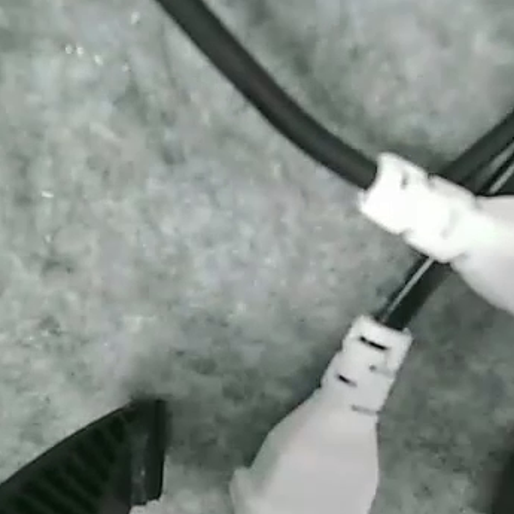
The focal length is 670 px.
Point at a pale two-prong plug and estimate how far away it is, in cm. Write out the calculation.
Position in the image: (315, 477)
Edges: (261, 445), (379, 468)
Span in pixels = √((379 − 261)² + (468 − 445)²) = 120 px
Physical span ≈ 2.0 cm
Distance = focal length × physical span ÷ span in pixels = 670 × 2.0 ÷ 120 = 11.2 cm
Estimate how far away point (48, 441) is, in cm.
12.0
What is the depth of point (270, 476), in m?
0.110
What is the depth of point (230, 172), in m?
0.098
